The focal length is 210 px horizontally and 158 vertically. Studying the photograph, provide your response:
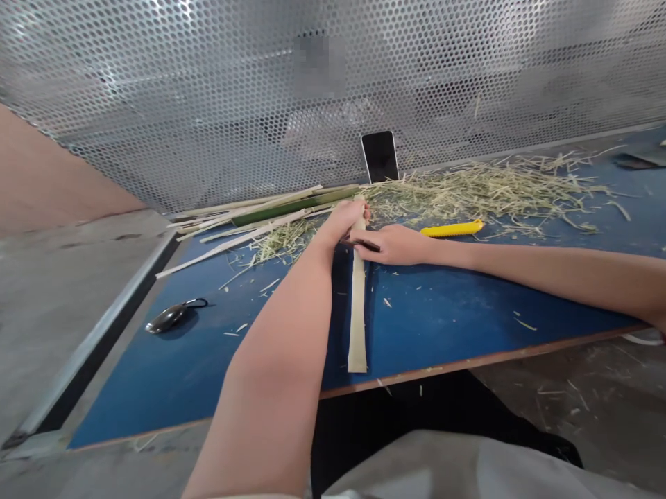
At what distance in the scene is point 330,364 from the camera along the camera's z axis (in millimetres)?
262

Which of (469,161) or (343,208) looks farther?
(469,161)

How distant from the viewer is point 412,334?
0.876 feet

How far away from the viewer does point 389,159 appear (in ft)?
1.798

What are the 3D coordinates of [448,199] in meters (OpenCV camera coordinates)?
(0.271, -0.156, 0.472)

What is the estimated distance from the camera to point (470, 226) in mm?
377

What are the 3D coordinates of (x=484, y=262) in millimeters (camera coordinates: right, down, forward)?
(218, 26, 286)

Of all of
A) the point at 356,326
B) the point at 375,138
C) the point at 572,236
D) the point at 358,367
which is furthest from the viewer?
the point at 375,138

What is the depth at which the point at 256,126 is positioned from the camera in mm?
495

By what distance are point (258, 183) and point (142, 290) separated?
0.434 meters

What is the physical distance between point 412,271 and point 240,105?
0.554m

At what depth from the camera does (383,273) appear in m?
0.355

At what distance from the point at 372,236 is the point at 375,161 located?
36.2 cm

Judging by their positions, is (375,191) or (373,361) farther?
(375,191)

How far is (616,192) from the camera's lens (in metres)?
0.386

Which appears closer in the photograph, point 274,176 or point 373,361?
point 373,361

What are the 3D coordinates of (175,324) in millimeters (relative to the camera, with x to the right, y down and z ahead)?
(-246, 158, 369)

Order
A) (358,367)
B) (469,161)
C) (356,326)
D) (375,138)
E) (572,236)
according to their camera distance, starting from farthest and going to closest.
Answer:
(469,161), (375,138), (572,236), (356,326), (358,367)

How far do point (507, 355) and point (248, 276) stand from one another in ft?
1.385

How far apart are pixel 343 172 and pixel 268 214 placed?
0.254 meters

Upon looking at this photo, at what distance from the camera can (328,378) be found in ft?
0.822

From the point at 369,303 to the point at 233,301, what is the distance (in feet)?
0.769

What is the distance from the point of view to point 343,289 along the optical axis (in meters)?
0.349
